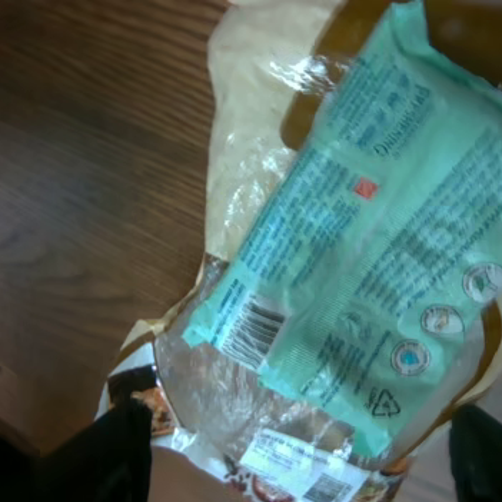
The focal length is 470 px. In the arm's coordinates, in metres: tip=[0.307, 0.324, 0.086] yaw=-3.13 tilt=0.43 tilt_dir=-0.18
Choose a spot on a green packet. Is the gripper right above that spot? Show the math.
Green packet: at (408, 235)
Where the gripper would land: (386, 313)
Error right in the image ≈ 0.005 m
Error up in the image ≈ 0.026 m
Image right, in the arm's axes = (cos(yaw), sin(yaw)) = (cos(-3.13), sin(-3.13)) = (-1.000, -0.012)
Image up, in the arm's axes = (-sin(yaw), cos(yaw)) = (0.012, -1.000)
Move = error right × image right + error up × image up = 0.005 × (-1.000, -0.012) + 0.026 × (0.012, -1.000) = (-0.005, -0.026) m
New position = tip + move = (0.307, 0.324) + (-0.005, -0.026) = (0.302, 0.298) m
Distance to move = √((-0.005)² + (-0.026)²) = 0.026 m
Lined up (within 0.02 m)? 0.026 ≥ 0.02, so no
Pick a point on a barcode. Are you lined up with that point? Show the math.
Barcode: at (243, 328)
Where the gripper would land: (386, 313)
Error right in the image ≈ -0.040 m
Error up in the image ≈ -0.006 m
Image right, in the arm's axes = (cos(yaw), sin(yaw)) = (cos(-3.13), sin(-3.13)) = (-1.000, -0.012)
Image up, in the arm's axes = (-sin(yaw), cos(yaw)) = (0.012, -1.000)
Move = error right × image right + error up × image up = -0.040 × (-1.000, -0.012) + (-0.006) × (0.012, -1.000) = (0.040, 0.006) m
New position = tip + move = (0.307, 0.324) + (0.040, 0.006) = (0.347, 0.330) m
Distance to move = √(0.040² + 0.006²) = 0.040 m
Lined up (within 0.02 m)? 0.040 ≥ 0.02, so no
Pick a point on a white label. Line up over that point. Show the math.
White label: at (315, 479)
Where the gripper would land: (386, 313)
Error right in the image ≈ -0.028 m
Error up in the image ≈ -0.088 m
Image right, in the arm's axes = (cos(yaw), sin(yaw)) = (cos(-3.13), sin(-3.13)) = (-1.000, -0.012)
Image up, in the arm's axes = (-sin(yaw), cos(yaw)) = (0.012, -1.000)
Move = error right × image right + error up × image up = -0.028 × (-1.000, -0.012) + (-0.088) × (0.012, -1.000) = (0.027, 0.088) m
New position = tip + move = (0.307, 0.324) + (0.027, 0.088) = (0.334, 0.412) m
Distance to move = √(0.027² + 0.088²) = 0.092 m
Lined up before moving (within 0.02 m)? 0.092 ≥ 0.02, so no
